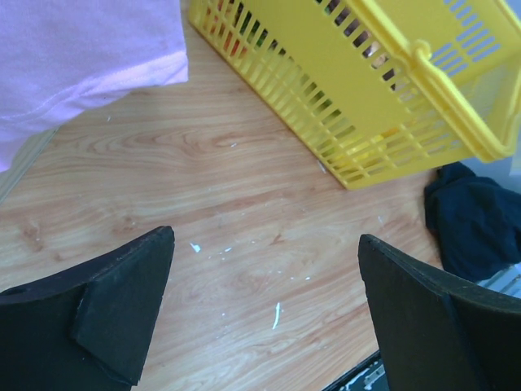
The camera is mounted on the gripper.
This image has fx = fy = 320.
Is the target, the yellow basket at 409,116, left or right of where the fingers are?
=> right
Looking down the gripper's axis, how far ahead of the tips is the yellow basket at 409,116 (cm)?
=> 23.0 cm
